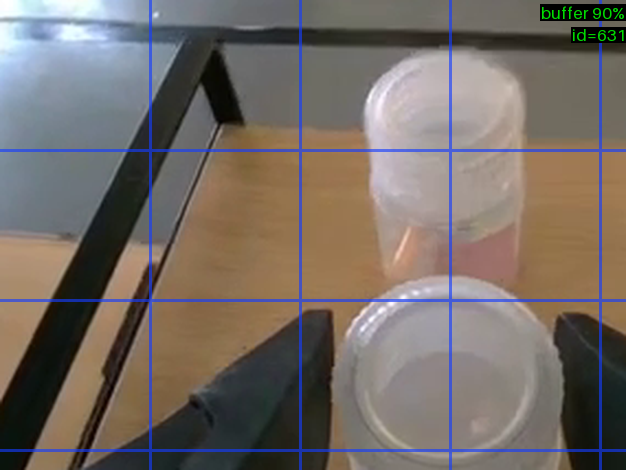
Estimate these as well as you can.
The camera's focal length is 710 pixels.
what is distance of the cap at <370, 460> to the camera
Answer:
9.8 cm
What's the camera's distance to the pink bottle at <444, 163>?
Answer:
13.4 cm
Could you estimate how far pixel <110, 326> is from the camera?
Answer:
34.9 cm
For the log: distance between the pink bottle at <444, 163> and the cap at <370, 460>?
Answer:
6.0 cm
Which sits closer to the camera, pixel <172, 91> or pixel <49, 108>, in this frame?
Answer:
pixel <172, 91>
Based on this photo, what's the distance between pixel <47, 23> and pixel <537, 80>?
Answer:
140.5 cm
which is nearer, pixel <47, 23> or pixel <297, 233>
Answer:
pixel <297, 233>
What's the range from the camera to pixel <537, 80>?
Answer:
165.8 cm
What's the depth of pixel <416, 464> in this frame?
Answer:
9.4 cm
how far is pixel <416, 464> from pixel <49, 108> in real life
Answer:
196.1 cm
